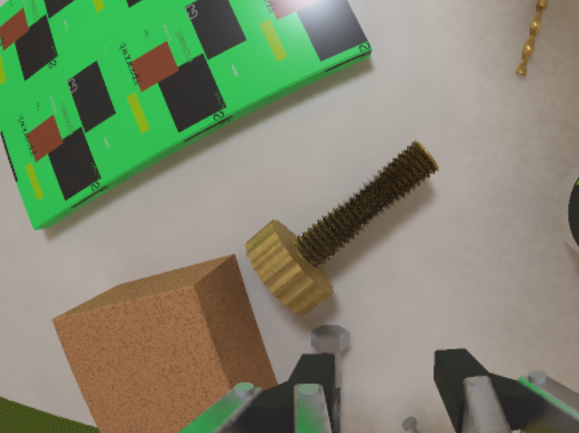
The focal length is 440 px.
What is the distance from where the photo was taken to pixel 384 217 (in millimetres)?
239

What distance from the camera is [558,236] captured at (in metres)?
0.227

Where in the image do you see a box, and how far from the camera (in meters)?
(170, 361), 0.183 meters

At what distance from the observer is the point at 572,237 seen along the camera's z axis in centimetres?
21.2

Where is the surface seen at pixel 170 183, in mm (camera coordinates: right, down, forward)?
(-70, -19, 252)

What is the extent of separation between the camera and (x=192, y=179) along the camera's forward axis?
250 millimetres

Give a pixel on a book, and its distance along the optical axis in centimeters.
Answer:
[158, 43], 22.8 centimeters

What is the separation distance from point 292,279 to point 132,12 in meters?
0.176

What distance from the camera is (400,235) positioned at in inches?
9.38

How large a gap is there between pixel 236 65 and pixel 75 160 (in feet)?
0.360

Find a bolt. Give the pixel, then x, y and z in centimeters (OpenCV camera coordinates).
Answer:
(304, 255), at (0.7, 1.9, 21.4)

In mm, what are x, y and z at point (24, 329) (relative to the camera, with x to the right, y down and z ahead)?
(-195, 80, 277)

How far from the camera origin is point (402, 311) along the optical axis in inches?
9.54

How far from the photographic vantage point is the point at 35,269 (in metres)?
0.270

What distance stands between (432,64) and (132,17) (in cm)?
17.3

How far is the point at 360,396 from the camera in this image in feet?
0.821
